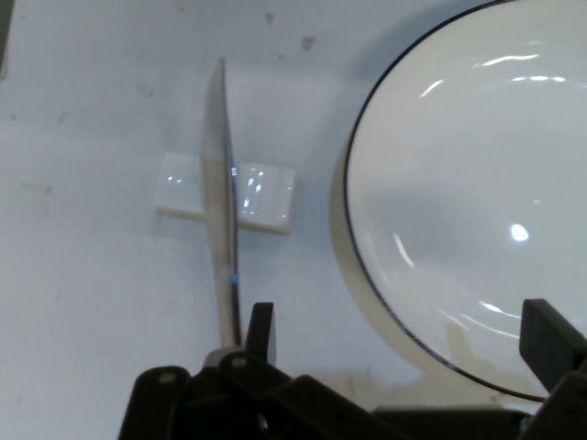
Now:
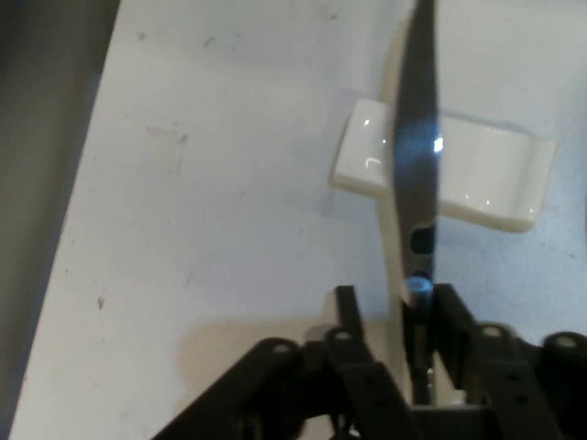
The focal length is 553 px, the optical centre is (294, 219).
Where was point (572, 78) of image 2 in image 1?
[314, 124]
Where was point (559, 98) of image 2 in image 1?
[307, 139]
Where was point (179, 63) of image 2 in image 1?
[42, 134]
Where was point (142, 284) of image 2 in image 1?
[22, 302]
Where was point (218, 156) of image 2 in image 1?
[75, 200]
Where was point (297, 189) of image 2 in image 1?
[134, 219]
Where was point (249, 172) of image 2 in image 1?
[98, 210]
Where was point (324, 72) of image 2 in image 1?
[148, 133]
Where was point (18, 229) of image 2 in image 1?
out of view
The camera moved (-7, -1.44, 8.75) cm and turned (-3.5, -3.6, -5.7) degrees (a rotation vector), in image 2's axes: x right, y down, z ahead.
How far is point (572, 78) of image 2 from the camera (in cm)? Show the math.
Same point in image 1: (314, 124)
Lens distortion: small
Without the rotation = (314, 124) rotated by (3.5, 3.6, 5.7) degrees = (361, 93)
Disparity in x = 361 - 572 = -211 px
Pixels from centre = 361 - 294 = 67 px
Depth = (focal length * move right - pixels from centre * move ahead) / disparity = (553 * (-7) - 67 * 8.75) / (-211) = (-3871 - 586.25) / (-211) = -4457.25 / (-211) = 21.1 cm
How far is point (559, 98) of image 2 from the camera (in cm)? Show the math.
Same point in image 1: (307, 139)
Lens distortion: small
Without the rotation = (307, 139) rotated by (3.5, 3.6, 5.7) degrees = (352, 107)
Disparity in x = 352 - 559 = -207 px
Pixels from centre = 352 - 294 = 58 px
Depth = (focal length * move right - pixels from centre * move ahead) / disparity = (553 * (-7) - 58 * 8.75) / (-207) = (-3871 - 507.5) / (-207) = -4378.5 / (-207) = 21.2 cm
